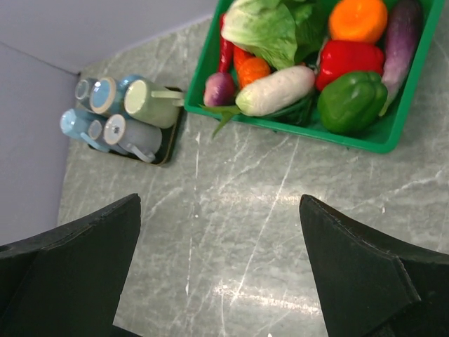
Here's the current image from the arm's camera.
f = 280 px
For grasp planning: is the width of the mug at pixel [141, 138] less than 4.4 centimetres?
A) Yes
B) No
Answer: B) No
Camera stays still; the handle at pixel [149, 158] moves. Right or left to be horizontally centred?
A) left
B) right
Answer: B) right
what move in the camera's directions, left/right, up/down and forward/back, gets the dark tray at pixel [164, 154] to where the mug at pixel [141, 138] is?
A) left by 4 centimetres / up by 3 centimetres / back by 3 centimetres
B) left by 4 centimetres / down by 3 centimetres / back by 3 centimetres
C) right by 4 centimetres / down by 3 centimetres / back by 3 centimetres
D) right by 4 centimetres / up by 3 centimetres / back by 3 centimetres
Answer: A) left by 4 centimetres / up by 3 centimetres / back by 3 centimetres
